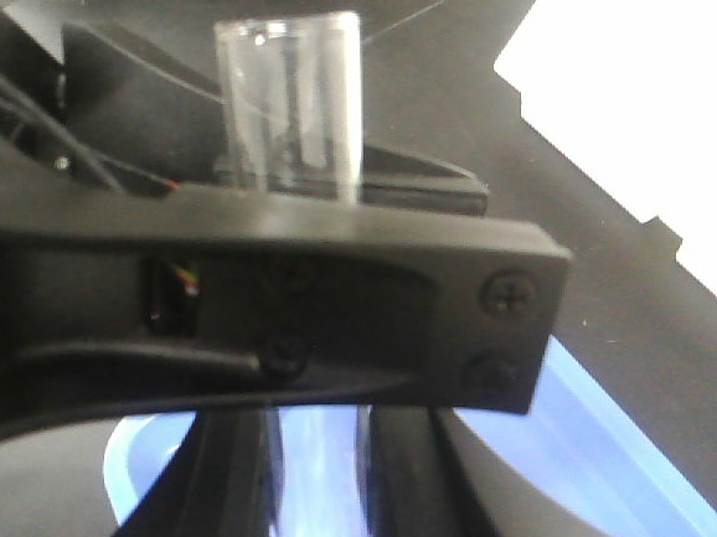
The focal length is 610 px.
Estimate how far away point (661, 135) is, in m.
0.358
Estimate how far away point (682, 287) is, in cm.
38.9
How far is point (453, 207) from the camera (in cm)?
10.8
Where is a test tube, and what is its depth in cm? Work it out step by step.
Pixel: (290, 71)
Edge pixels: (226, 118), (361, 106)
Size in pixels = sqrt((361 - 226)^2 + (118 - 106)^2) = 136 px
Real size ≈ 2.0 cm
Distance = focal length * real size / size in pixels = 610 * 2.0 / 136 = 9.0 cm
